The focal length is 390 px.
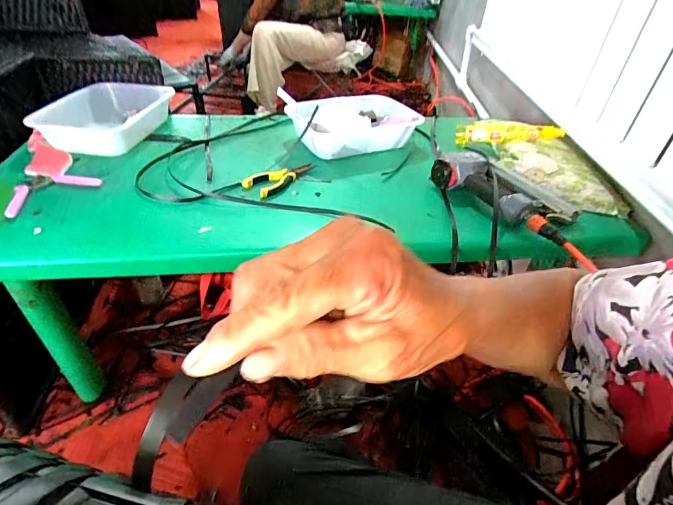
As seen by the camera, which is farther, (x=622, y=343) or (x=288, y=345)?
(x=622, y=343)

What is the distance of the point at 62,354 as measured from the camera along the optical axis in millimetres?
785

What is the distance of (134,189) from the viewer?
28.34 inches

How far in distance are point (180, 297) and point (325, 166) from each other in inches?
25.49

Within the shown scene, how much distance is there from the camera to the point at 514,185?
2.423 ft

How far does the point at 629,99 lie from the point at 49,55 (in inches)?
49.23

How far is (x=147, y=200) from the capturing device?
0.703 m

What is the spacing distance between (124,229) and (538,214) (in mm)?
682

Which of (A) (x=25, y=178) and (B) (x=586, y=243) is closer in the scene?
(B) (x=586, y=243)

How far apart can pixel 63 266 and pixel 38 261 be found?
1.28 inches

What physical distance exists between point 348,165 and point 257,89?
1.240 meters

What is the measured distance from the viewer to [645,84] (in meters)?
0.673

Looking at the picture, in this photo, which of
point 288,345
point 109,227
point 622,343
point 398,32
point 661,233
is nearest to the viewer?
point 288,345

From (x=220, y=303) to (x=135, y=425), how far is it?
0.329m

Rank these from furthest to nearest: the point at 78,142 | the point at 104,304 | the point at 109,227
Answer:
the point at 104,304, the point at 78,142, the point at 109,227

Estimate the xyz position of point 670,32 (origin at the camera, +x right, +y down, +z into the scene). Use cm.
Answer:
(54.6, -36.0, 64.2)

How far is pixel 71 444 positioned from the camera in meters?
0.847

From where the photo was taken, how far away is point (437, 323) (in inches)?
6.37

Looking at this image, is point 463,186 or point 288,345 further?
point 463,186

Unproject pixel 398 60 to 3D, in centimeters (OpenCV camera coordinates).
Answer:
(39.4, -122.2, 249.9)

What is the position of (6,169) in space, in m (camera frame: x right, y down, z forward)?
(-0.651, -0.164, 0.775)

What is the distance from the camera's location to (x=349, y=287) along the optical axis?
143 mm

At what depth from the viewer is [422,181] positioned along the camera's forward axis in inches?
30.71
